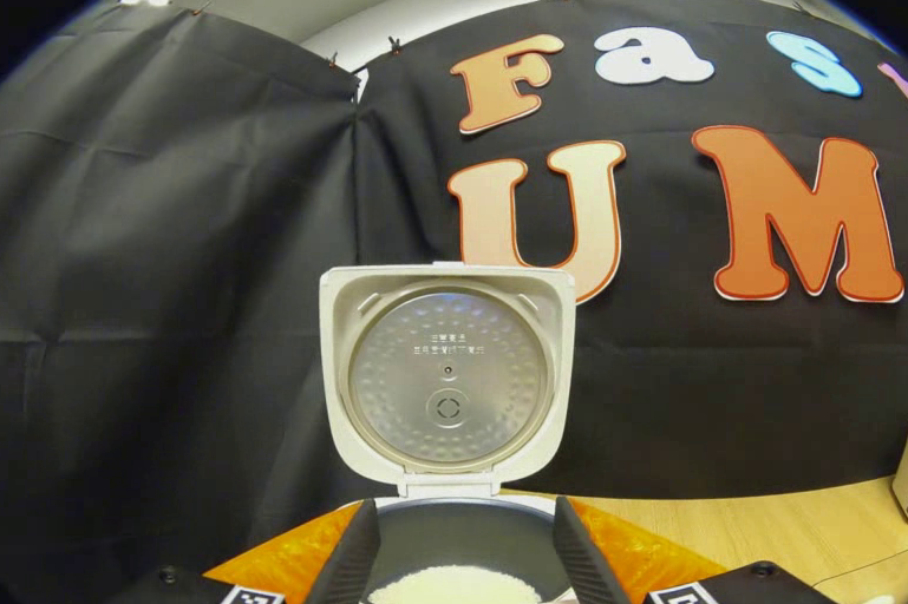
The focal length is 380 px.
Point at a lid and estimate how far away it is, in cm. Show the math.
Pixel: (443, 333)
Endpoints: (325, 379), (569, 379)
Size in the image = 569 - 325 = 244 px
Physical size ≈ 23.8 cm
Distance from the camera = focal length × physical size / size in the image = 380 × 23.8 / 244 = 37.1 cm
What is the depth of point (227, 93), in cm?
58.9
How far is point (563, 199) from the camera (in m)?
0.570
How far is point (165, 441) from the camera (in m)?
0.484
